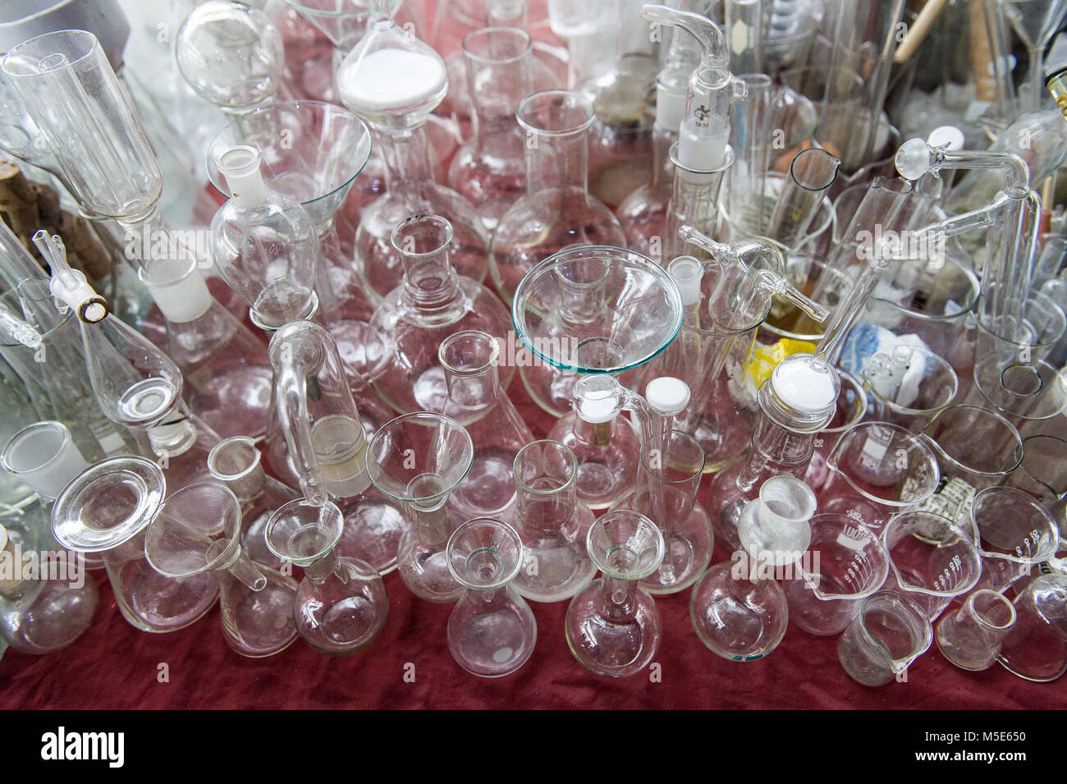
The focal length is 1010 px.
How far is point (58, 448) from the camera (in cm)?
60.3
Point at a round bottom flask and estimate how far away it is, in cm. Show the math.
Location: (749, 580)
Edges: (719, 655), (796, 480)
Size in the image = √((796 - 719)² + (655 - 480)²) = 191 px
Real size ≈ 11.0 cm
Distance from the camera = focal length × real size / size in the image = 1010 × 11.0 / 191 = 58.2 cm
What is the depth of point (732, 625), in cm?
58.5
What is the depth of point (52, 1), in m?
0.618
